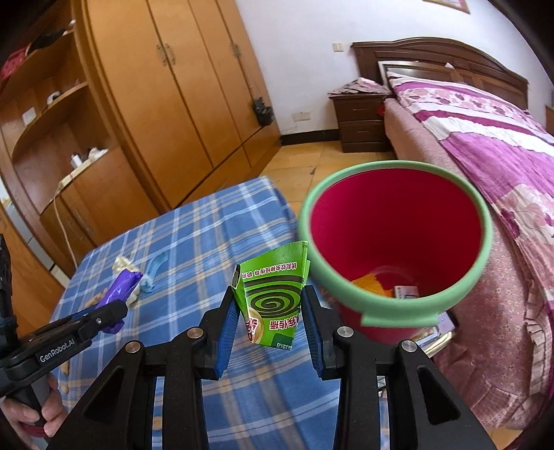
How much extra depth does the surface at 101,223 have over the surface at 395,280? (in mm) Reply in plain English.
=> Roughly 318 mm.
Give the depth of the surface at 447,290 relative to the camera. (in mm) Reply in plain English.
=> Close to 137 mm.
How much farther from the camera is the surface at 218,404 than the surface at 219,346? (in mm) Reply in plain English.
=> 73 mm farther.
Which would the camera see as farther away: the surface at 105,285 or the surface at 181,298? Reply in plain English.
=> The more distant is the surface at 105,285.
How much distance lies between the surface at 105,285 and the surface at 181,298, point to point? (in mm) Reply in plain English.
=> About 222 mm.
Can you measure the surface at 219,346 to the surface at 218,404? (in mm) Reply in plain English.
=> It comes to 134 mm.
